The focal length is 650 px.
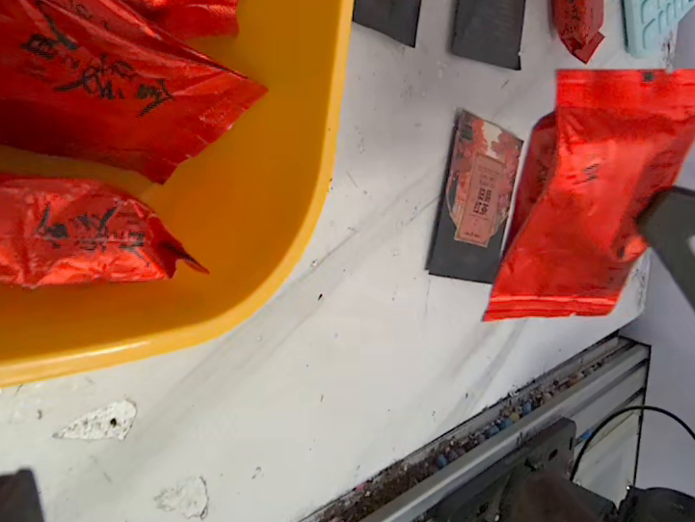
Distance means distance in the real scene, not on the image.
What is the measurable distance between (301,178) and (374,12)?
0.13 m

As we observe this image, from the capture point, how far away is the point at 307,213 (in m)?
0.20

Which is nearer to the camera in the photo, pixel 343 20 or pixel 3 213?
pixel 3 213

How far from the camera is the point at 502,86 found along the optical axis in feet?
1.34

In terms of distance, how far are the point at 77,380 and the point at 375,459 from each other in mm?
199

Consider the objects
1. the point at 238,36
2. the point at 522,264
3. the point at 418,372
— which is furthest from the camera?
the point at 418,372

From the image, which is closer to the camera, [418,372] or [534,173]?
[534,173]

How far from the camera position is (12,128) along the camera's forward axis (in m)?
0.17

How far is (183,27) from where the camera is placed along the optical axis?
0.644ft

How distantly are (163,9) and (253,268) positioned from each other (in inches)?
3.11

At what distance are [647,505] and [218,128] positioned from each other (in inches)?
14.42

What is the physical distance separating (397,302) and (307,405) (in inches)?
3.01

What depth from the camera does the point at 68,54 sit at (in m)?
0.15

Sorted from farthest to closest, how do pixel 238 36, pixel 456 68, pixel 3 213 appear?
pixel 456 68
pixel 238 36
pixel 3 213

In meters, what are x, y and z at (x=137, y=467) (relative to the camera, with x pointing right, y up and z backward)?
(-0.080, -0.071, -0.252)

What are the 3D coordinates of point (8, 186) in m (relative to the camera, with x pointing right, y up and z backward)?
(-0.073, 0.015, -0.132)

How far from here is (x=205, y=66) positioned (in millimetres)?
178

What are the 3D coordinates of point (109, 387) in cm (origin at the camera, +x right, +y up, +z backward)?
(-8.6, -4.1, -23.4)

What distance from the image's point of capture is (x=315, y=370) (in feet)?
1.06

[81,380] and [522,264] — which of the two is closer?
[81,380]

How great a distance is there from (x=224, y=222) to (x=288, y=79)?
0.05 metres

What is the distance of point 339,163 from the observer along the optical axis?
30.4 centimetres

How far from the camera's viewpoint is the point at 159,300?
17.6cm
